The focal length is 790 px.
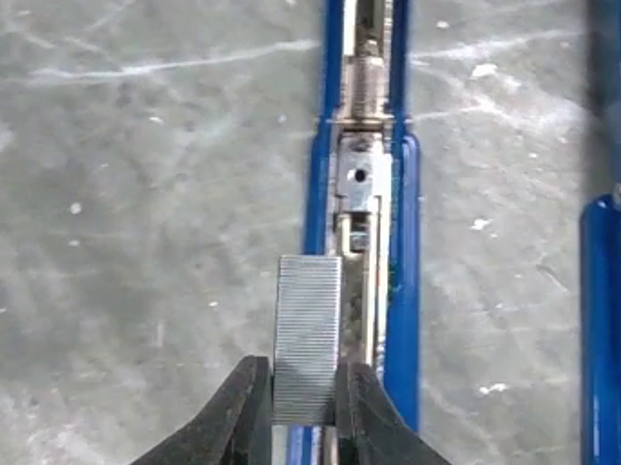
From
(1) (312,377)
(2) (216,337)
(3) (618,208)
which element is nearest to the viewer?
(1) (312,377)

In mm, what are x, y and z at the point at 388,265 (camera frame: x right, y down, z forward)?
(20, 9, 202)

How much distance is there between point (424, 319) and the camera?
220 millimetres

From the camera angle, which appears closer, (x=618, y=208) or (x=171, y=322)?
(x=618, y=208)

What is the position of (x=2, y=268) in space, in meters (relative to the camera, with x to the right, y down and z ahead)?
(-0.092, 0.011, 0.238)

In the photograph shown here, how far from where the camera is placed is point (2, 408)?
226 millimetres

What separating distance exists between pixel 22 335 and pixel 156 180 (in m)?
0.060

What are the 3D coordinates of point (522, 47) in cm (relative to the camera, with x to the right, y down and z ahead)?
(6.5, -5.6, 24.1)

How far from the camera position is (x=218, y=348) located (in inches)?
8.82

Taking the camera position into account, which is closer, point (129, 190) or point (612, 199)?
point (612, 199)

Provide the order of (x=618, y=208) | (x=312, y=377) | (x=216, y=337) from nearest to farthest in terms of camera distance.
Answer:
(x=312, y=377) → (x=618, y=208) → (x=216, y=337)

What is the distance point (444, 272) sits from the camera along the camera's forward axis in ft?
0.732

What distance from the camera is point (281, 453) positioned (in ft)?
0.703

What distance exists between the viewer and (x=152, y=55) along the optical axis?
0.254m

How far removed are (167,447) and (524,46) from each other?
18.4 cm

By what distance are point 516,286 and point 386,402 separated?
11.4cm

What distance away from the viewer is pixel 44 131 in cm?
25.0

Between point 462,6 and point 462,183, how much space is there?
0.059m

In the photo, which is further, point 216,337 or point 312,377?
point 216,337

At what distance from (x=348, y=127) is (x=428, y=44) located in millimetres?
52

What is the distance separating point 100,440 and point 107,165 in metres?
0.083

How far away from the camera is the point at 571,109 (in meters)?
0.233

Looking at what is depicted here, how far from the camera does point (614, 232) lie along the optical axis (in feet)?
0.679
